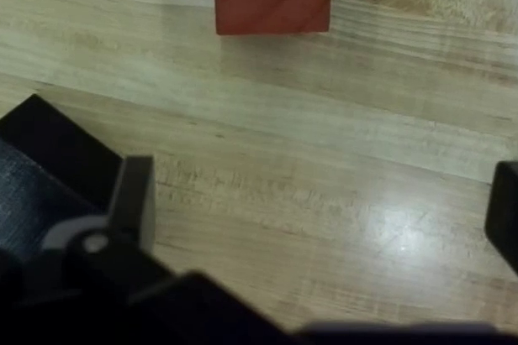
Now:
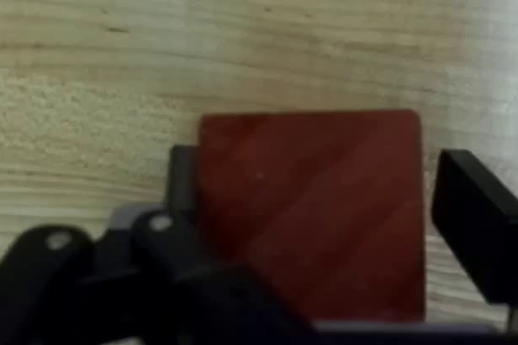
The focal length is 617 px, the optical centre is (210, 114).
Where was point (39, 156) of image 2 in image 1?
out of view
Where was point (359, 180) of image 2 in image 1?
out of view
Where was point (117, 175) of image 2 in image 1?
out of view
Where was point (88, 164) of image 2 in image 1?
out of view
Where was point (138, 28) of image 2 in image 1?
out of view
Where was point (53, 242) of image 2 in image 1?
on the gripper
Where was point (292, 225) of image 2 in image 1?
out of view
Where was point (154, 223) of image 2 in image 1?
on the gripper
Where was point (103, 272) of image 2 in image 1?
on the gripper
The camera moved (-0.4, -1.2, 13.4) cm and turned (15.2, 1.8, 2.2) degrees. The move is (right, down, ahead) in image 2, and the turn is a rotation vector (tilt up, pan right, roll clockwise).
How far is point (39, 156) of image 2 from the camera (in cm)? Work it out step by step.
Match in image 1: out of view, so can't triangulate
Estimated depth ~ 18.7 cm
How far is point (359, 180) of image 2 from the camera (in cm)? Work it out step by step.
Match in image 1: out of view, so can't triangulate
Estimated depth ~ 13.2 cm
